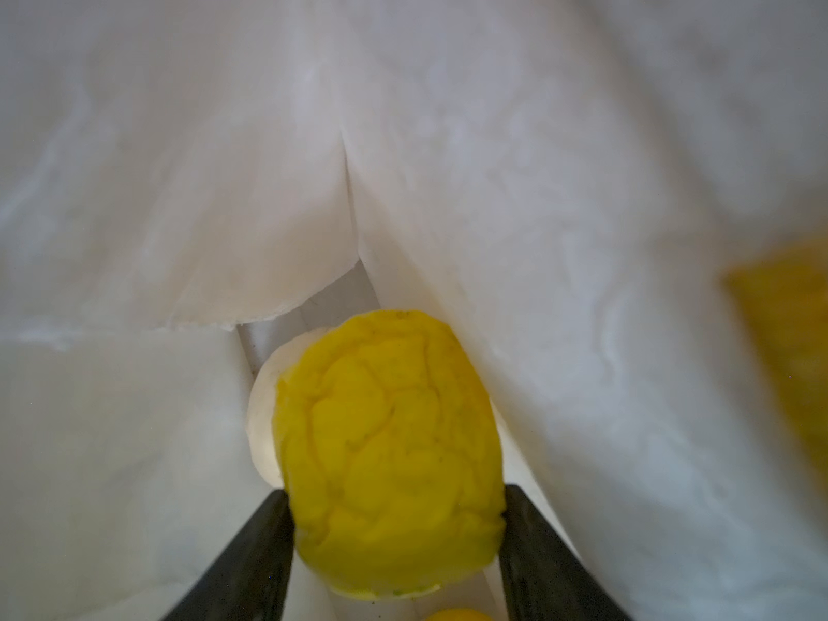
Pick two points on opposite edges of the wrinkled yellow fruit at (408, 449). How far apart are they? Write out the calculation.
Actual span ~ 5.0 cm
Edge pixels: (283, 477), (496, 431)
Apparent span = sqrt((496 - 283)**2 + (477 - 431)**2) = 218 px
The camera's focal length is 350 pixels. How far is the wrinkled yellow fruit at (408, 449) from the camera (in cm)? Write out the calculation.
Distance from the camera = focal length * actual span / apparent span = 350 * 5.0 / 218 = 8.0 cm
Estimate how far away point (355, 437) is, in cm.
7.5
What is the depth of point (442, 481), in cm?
7.3
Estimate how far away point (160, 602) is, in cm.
12.1
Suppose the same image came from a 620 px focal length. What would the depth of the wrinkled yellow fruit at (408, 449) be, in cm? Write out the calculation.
Distance from the camera = focal length * actual span / apparent span = 620 * 5.0 / 218 = 14.2 cm
